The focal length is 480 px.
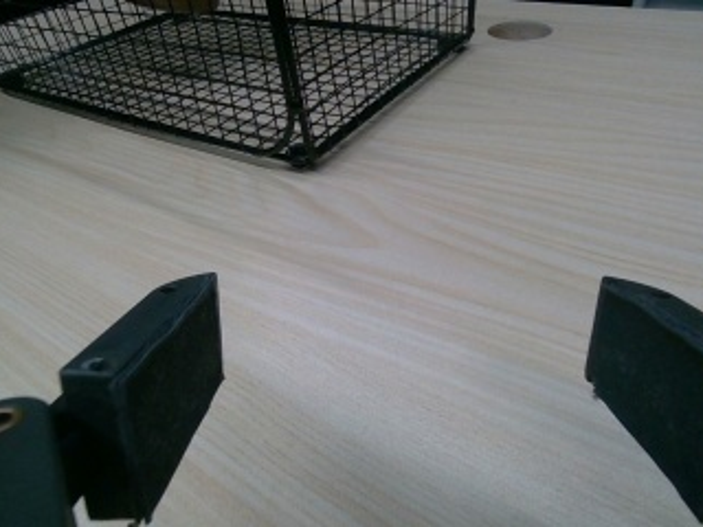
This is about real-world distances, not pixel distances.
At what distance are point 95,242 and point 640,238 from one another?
0.232 metres

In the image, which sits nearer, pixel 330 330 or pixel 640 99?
pixel 330 330

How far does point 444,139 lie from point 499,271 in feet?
0.338

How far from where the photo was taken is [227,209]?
0.227 meters

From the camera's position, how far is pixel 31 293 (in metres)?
0.198

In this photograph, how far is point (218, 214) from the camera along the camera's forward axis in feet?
0.739

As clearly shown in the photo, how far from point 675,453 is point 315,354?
4.15 inches

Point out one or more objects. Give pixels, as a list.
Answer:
- basket (255, 77)

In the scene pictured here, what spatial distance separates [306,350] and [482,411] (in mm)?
59

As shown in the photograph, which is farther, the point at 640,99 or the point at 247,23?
the point at 247,23

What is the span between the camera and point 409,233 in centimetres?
19.9

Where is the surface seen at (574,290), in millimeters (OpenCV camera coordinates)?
(78, 10, 166)

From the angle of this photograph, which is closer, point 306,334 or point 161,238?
point 306,334

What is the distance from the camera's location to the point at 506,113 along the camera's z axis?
0.268m

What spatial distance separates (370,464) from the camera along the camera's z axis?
129mm

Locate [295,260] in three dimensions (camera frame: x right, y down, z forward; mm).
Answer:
(-23, -1, 194)

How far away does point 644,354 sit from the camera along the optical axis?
8.0 centimetres

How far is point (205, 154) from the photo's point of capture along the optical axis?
269 mm
